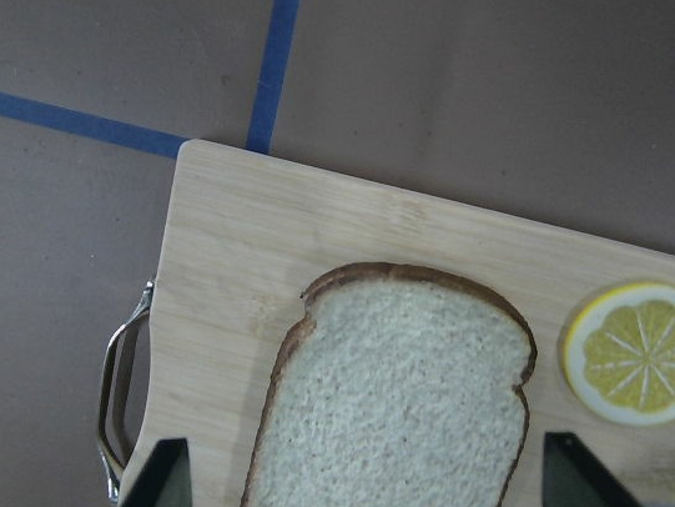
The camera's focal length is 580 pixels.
Which is closer to the camera if you compare the spot at <592, 501> and the spot at <447, 357>?
the spot at <592, 501>
Estimate the distance between the camera and the spot at <202, 43>.
around 9.1 in
I want to know how far the spot at <419, 116> is from the camera.
around 9.0 in
The spot at <170, 350> is how far from the camera?
around 9.8 in
